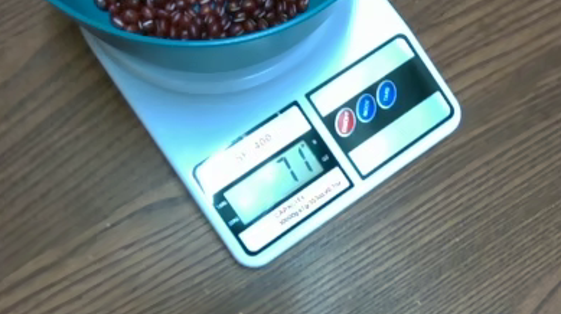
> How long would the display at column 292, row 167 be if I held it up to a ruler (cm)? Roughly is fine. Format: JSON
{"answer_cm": 5}
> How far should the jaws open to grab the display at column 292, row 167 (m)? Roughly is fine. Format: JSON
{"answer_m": 0.02}
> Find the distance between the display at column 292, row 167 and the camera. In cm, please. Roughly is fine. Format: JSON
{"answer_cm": 25}
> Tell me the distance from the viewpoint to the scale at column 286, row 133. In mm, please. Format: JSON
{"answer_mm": 249}
